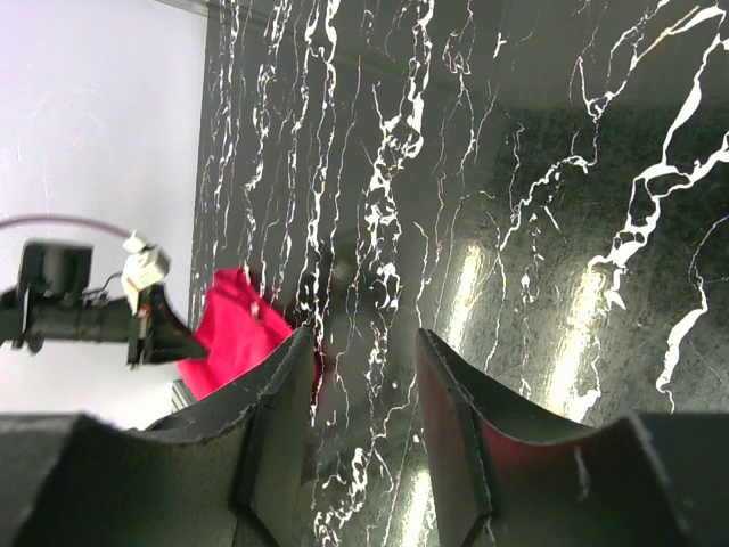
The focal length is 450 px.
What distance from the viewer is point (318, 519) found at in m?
0.514

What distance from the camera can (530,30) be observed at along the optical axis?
287 millimetres

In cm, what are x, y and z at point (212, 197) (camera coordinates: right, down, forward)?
(-25.5, -13.1, 72.5)

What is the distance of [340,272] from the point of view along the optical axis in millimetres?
460

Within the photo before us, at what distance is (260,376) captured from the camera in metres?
0.101

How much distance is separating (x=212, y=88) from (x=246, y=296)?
1.160 ft

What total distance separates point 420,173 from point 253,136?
328mm

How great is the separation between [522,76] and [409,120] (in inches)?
4.17

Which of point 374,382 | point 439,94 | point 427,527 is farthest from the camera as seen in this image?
point 374,382

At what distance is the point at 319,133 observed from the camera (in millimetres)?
480

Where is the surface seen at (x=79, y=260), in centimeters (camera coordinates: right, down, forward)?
(-34.2, -2.1, 52.1)

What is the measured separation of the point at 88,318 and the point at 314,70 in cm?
39.5

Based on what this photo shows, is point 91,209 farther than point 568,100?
Yes

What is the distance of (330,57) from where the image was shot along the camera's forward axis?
45.8 cm

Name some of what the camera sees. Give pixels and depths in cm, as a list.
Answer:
- pink t-shirt (234, 331): 60.5 cm

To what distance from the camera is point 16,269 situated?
0.716 m

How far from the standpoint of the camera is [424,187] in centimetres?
36.5

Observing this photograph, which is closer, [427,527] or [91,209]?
[427,527]
